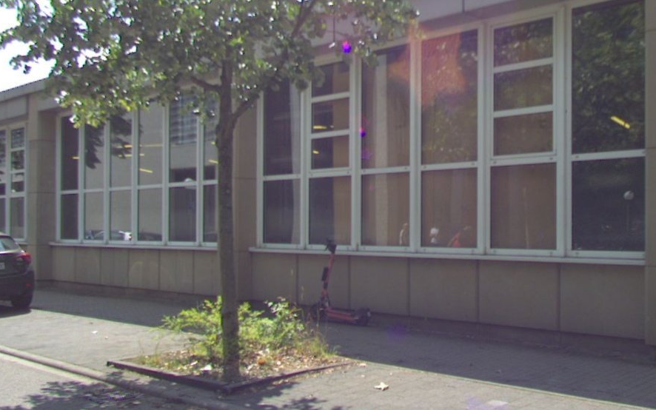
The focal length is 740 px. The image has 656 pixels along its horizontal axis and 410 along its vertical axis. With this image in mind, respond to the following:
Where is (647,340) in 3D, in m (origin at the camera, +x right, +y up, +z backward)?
(3.56, -1.46, -7.99)

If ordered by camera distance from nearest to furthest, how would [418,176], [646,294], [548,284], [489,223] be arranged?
[646,294], [548,284], [489,223], [418,176]

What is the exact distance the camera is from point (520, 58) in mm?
9674

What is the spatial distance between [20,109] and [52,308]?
6.32 m

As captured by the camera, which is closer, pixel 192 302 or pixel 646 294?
pixel 646 294

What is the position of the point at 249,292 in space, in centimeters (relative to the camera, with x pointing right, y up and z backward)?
(-133, -148, -1287)

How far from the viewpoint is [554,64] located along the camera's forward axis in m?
9.09

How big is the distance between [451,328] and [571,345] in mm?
1794

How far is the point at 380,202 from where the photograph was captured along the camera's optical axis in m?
11.2

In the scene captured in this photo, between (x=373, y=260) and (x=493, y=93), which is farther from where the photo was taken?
(x=373, y=260)

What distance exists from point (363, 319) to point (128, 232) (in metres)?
9.12

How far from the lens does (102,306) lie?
590 inches

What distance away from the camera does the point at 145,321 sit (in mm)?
12391

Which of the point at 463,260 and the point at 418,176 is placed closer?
the point at 463,260

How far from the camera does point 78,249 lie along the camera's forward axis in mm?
17609

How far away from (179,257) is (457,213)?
6386 mm

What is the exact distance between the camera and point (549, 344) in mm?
8882

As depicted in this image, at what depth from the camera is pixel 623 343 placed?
824 cm

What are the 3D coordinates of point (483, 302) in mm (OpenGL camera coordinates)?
(2055, -1237, -9534)

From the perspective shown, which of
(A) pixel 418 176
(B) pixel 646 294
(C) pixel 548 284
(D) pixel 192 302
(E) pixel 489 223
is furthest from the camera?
(D) pixel 192 302

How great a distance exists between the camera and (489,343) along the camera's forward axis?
372 inches

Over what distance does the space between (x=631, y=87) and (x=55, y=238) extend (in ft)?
45.0

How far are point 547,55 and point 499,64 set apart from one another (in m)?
0.68
